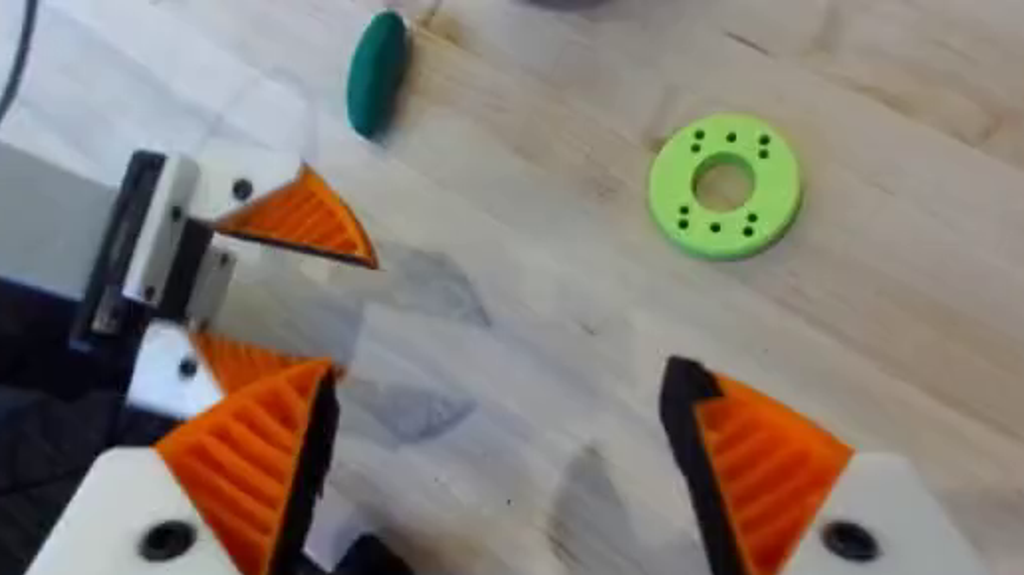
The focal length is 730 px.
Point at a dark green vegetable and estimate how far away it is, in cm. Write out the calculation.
Position in the image: (378, 66)
Opposite edges: (352, 66), (402, 81)
Size in the image = √((402 − 352)² + (81 − 66)²) = 52 px
Actual size ≈ 3.6 cm
Depth = focal length × actual size ÷ size in the image = 730 × 3.6 ÷ 52 = 50.5 cm
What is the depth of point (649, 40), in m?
0.484
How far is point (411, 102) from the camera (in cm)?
52.8
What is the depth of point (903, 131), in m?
0.433
